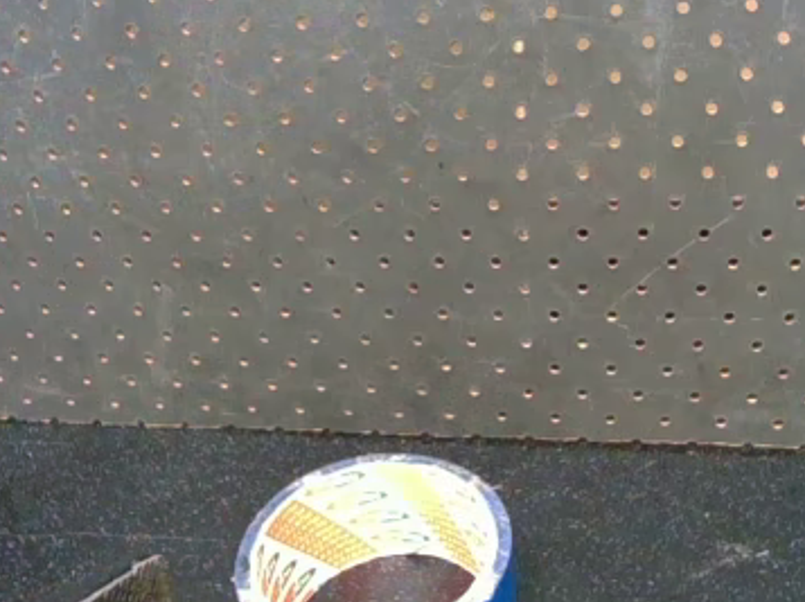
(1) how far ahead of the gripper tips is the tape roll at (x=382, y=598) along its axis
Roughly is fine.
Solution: 13 cm
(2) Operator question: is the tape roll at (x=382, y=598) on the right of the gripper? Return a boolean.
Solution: false
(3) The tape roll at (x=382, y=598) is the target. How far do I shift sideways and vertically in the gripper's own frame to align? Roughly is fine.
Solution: 5 cm to the left / 15 cm down
